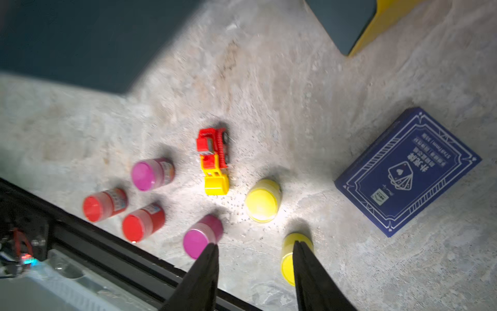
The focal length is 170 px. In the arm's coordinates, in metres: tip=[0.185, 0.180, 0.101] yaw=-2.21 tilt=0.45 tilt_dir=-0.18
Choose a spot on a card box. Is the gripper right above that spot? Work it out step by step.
Card box: pixel (406, 171)
Going straight down, the gripper lands at: (268, 207)
Gap right in the image ≈ 0.116 m
Gap up in the image ≈ 0.034 m
Image right, in the arm's axes = (cos(yaw), sin(yaw)) = (cos(-2.21), sin(-2.21)) = (-0.597, -0.803)
Image up, in the arm's axes = (-sin(yaw), cos(yaw)) = (0.803, -0.597)
Move = gap right · image right + gap up · image up = 0.116 · (-0.597, -0.803) + 0.034 · (0.803, -0.597) = (-0.042, -0.113) m
Target = tip + move = (0.185, 0.180) + (-0.042, -0.113) = (0.143, 0.067) m
Length of the move = √((-0.042)² + (-0.113)²) = 0.121 m
Lined up (within 0.02 m)? 0.121 ≥ 0.02, so no
